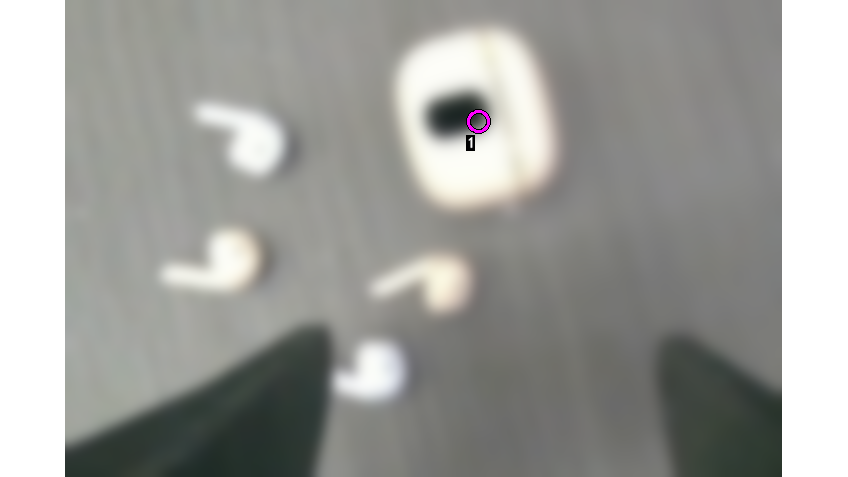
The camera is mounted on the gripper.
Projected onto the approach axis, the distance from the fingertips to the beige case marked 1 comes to 8.3 centimetres.
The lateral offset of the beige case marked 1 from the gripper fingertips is 0.5 centimetres left.
